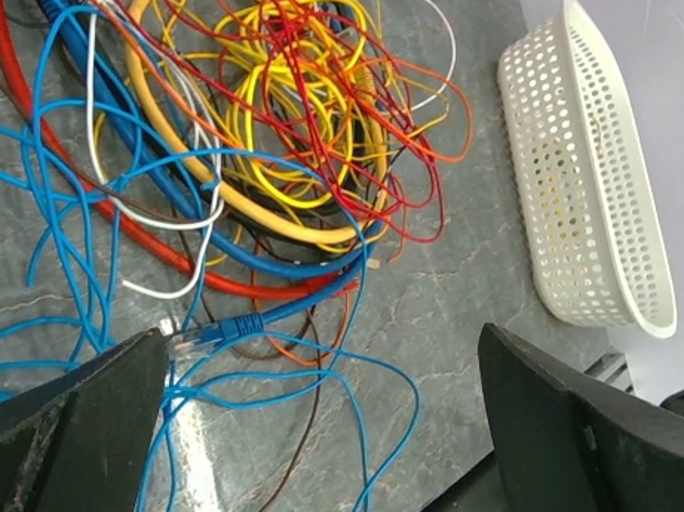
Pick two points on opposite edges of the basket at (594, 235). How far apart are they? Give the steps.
Real size ~ 30.3 cm
Opposite edges: (546, 22), (613, 325)
Size in pixels = sqrt((613 - 546)**2 + (325 - 22)**2) = 310 px
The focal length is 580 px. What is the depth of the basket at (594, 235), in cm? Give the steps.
Distance from the camera = focal length * real size / size in pixels = 580 * 30.3 / 310 = 56.7 cm
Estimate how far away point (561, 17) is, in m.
0.56
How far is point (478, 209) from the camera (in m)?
0.51
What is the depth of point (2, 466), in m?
0.07
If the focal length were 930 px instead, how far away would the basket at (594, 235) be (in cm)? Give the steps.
Distance from the camera = focal length * real size / size in pixels = 930 * 30.3 / 310 = 90.9 cm
